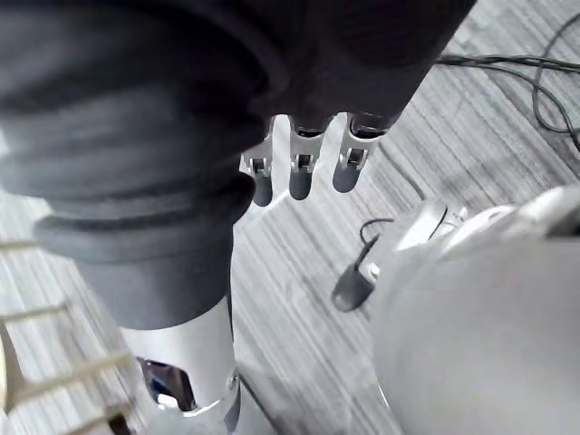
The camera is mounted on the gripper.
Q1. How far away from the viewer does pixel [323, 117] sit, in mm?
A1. 86

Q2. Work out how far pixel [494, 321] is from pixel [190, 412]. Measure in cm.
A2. 13.4

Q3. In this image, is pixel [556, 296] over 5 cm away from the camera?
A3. Yes.

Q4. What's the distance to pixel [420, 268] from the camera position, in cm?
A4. 21.4

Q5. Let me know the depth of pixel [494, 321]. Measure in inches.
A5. 5.0

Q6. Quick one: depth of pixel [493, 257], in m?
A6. 0.145

